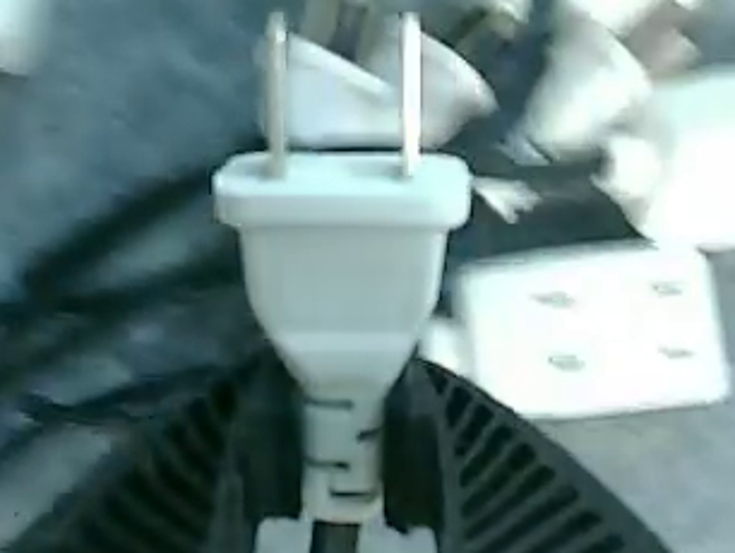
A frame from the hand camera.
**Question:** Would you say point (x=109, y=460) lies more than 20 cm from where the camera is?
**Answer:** No

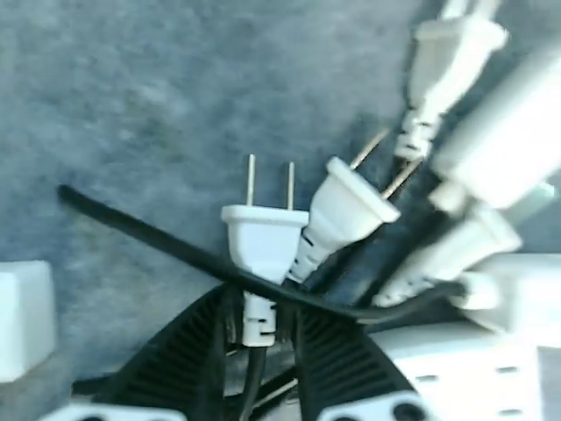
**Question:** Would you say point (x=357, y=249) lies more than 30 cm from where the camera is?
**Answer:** No

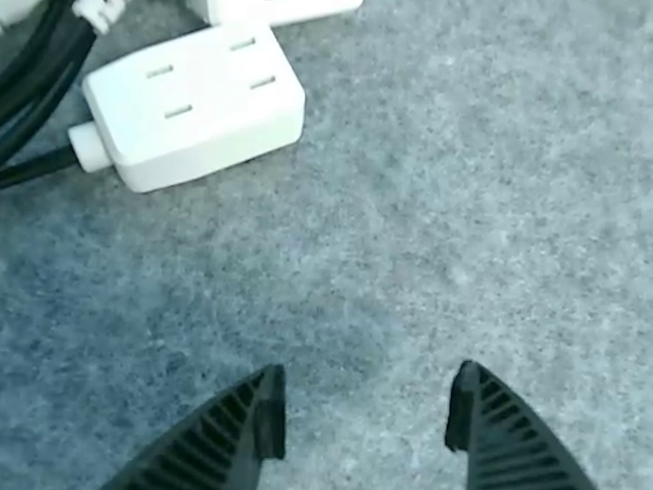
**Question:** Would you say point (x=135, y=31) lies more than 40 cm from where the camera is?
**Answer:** No

